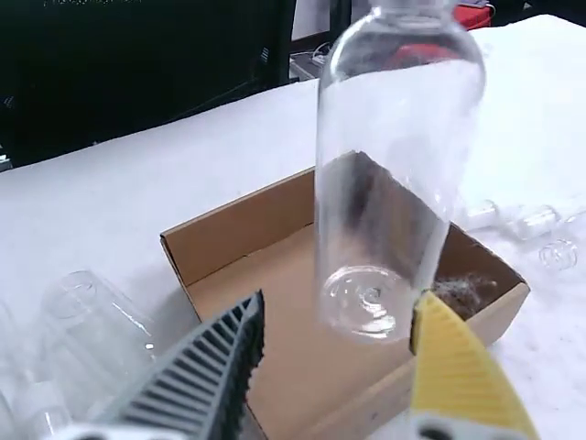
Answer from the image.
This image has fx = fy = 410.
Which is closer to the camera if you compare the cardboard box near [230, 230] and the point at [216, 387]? Going with the point at [216, 387].
